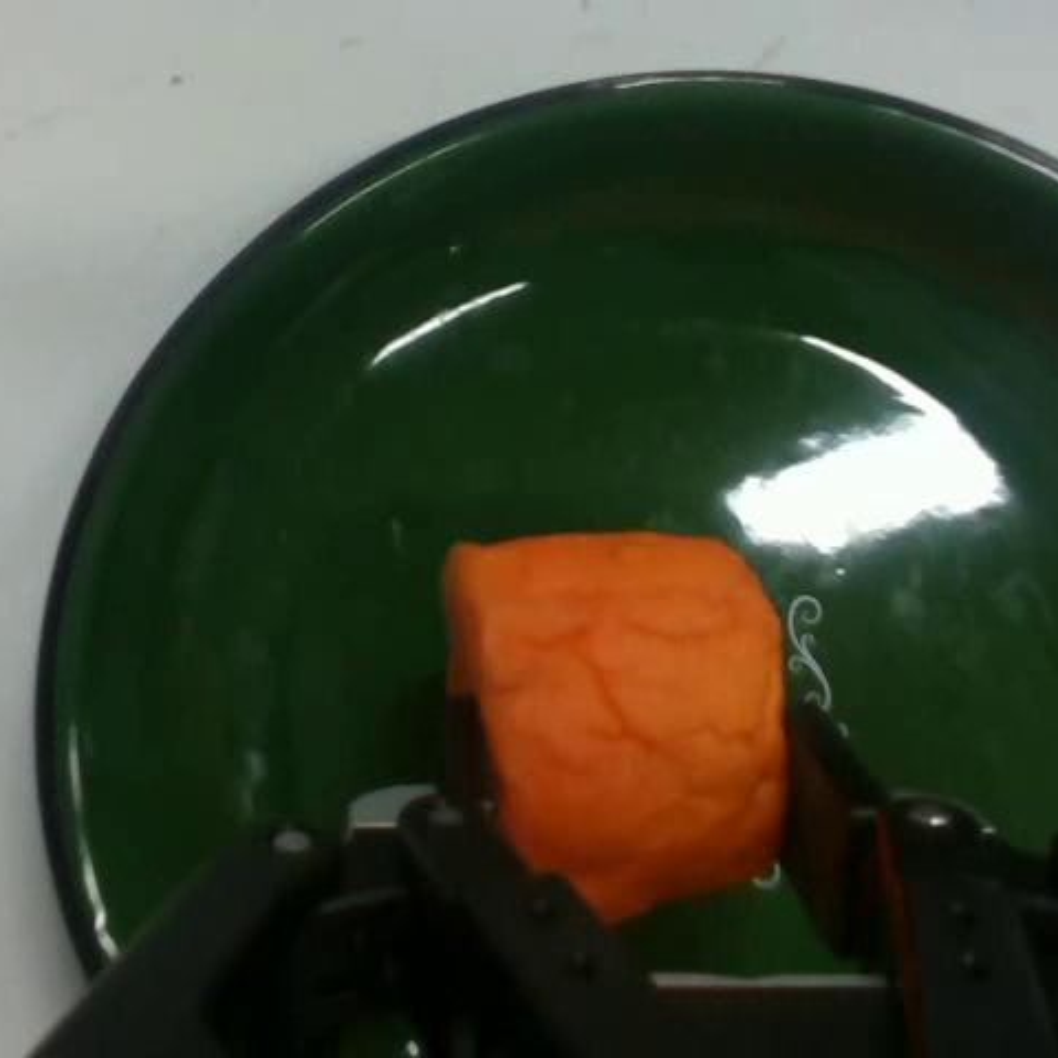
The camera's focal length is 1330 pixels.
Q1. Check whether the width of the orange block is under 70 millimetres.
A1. Yes.

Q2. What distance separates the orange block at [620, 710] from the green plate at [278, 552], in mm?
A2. Around 99 millimetres.

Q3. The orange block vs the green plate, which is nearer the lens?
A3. The orange block.

